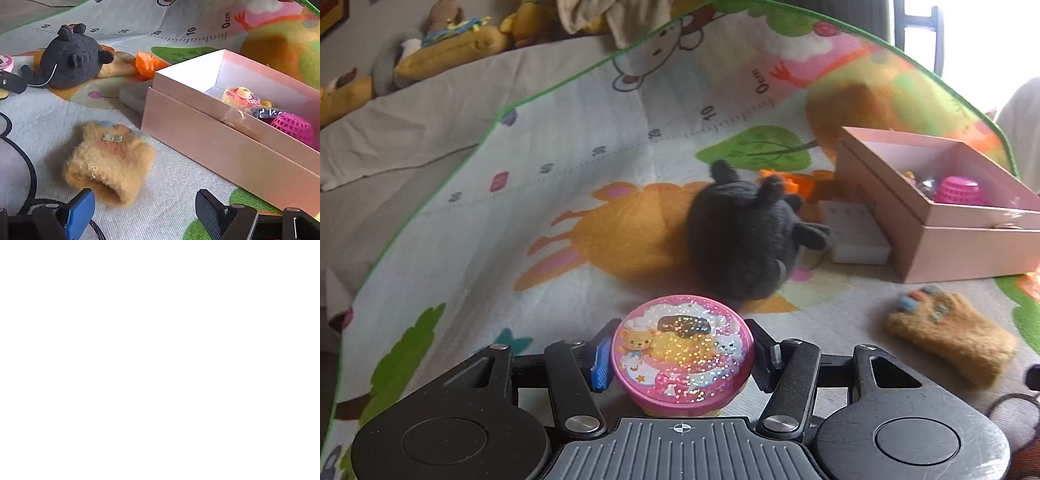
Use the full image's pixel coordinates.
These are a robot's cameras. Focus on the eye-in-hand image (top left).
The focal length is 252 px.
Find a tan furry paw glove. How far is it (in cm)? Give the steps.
Position in the image: (109, 163)
Opposite edges: (74, 146), (146, 178)
Span in pixels = sqrt((146 - 74)^2 + (178 - 146)^2) = 79 px
Real span ≈ 6.0 cm
Distance from the camera = focal length * real span / span in pixels = 252 * 6.0 / 79 = 19.1 cm
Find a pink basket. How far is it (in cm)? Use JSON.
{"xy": [293, 123], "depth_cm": 26.1}
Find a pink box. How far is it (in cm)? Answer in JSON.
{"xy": [242, 138], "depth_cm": 19.4}
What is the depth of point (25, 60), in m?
0.35
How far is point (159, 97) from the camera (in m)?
0.23
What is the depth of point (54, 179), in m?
0.19
